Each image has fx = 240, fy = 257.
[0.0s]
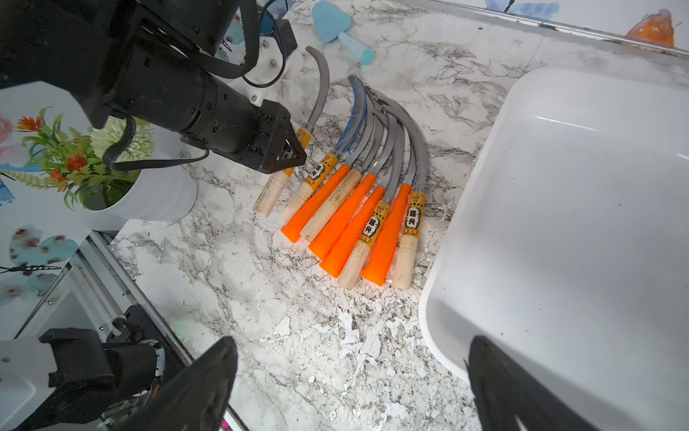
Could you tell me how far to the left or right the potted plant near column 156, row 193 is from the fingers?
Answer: Left: 299 millimeters
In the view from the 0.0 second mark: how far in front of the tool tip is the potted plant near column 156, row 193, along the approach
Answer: 287 millimeters
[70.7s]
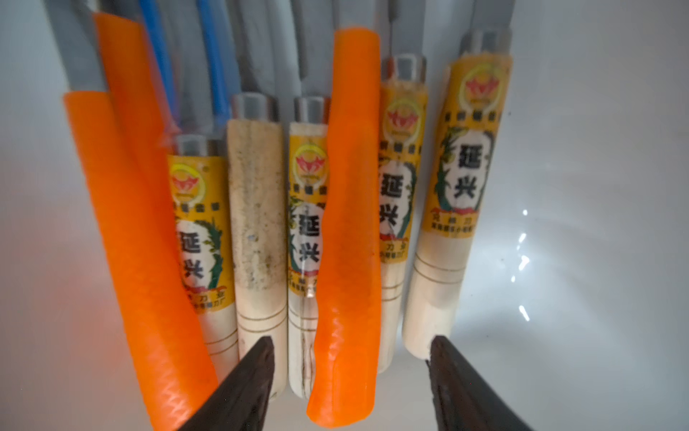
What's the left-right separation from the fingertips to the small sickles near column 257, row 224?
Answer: Left: 36 millimeters
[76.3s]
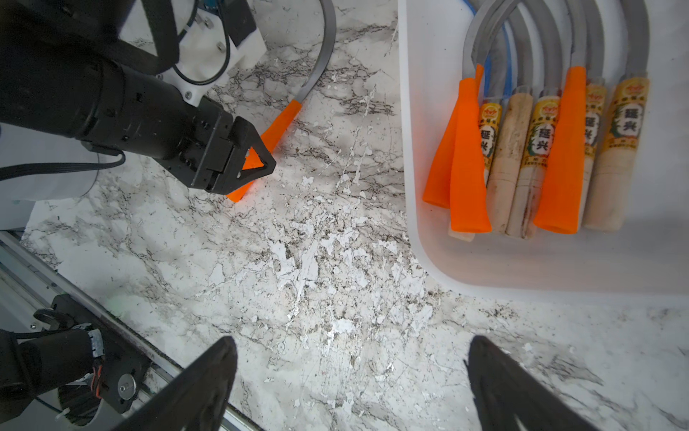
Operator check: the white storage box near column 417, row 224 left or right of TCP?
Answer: Right
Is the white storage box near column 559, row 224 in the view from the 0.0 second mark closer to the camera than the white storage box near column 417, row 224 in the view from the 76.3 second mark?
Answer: No
